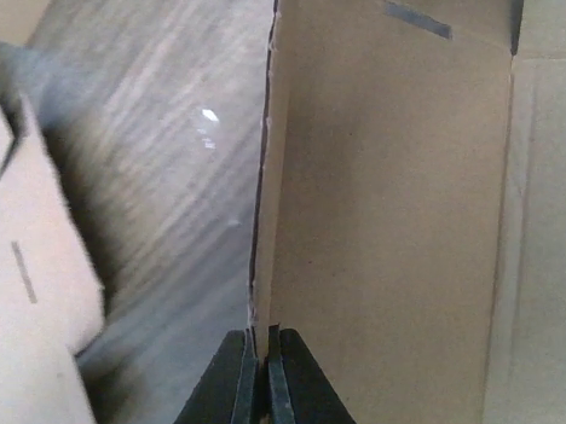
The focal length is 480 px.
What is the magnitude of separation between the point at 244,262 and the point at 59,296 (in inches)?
6.77

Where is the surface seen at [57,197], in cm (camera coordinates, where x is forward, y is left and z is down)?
(29.3, 14.3, -0.9)

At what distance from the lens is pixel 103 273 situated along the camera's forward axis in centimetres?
31.9

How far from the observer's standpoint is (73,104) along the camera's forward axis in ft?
1.135

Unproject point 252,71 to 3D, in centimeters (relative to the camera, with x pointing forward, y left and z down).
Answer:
(25.4, 1.7, -7.6)

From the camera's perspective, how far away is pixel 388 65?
6.23 inches

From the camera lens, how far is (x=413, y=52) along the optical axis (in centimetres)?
16.2

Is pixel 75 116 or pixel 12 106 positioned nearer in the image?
pixel 75 116

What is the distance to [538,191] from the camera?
174 millimetres

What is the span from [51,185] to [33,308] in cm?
11.8

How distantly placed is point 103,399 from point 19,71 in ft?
0.923

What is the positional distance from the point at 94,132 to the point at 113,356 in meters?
0.155

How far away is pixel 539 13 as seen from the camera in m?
0.177

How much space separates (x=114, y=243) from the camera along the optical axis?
31.3 centimetres

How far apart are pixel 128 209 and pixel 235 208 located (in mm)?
89

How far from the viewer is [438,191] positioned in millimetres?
172

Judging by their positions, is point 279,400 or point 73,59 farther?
point 73,59

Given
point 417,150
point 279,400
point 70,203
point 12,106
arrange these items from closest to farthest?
point 279,400
point 417,150
point 70,203
point 12,106

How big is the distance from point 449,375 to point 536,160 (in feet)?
0.275

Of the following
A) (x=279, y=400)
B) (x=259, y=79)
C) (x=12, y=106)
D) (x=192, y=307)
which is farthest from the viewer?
(x=12, y=106)

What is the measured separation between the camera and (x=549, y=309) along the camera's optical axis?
16.6 cm

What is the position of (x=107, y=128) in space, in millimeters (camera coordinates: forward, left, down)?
(322, 123, -58)

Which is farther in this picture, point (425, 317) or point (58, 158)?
point (58, 158)
